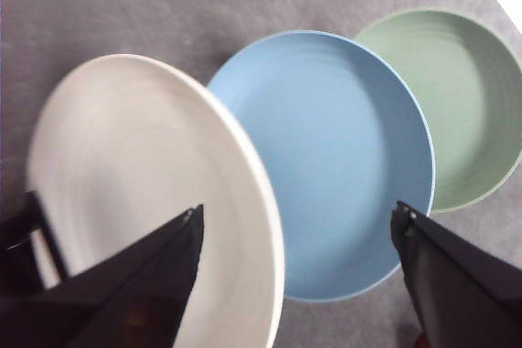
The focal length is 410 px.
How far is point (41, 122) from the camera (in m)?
0.271
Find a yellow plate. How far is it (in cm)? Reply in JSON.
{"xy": [137, 187], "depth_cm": 26.5}
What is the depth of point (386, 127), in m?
0.303
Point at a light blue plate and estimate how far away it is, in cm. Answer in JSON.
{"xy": [337, 160], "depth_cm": 32.4}
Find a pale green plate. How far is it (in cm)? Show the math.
Pixel: (457, 97)
Endpoints: (419, 10), (498, 186)
Size in the image = sqrt((498 - 419)**2 + (186 - 10)**2) = 193 px
Real size ~ 17.8 cm
Distance = focal length * real size / size in the image = 410 * 17.8 / 193 = 37.8 cm
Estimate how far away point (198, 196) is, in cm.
24.3
